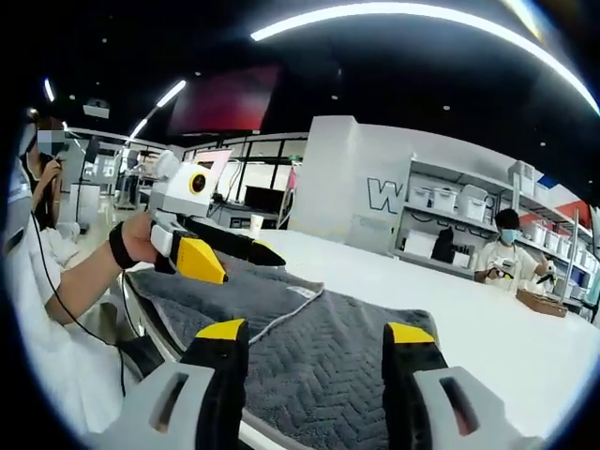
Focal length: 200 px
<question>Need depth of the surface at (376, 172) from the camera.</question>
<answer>About 9.1 feet from the camera.</answer>
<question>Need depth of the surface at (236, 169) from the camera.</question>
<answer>About 14.8 feet from the camera.</answer>
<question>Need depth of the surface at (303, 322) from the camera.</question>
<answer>About 0.9 feet from the camera.</answer>
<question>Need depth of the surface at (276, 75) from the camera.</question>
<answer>About 2.1 feet from the camera.</answer>
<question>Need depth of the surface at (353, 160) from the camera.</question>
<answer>About 9.3 feet from the camera.</answer>
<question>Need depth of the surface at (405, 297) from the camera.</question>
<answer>About 1.5 feet from the camera.</answer>
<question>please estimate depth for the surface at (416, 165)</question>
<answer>I'd say 6.9 feet.</answer>
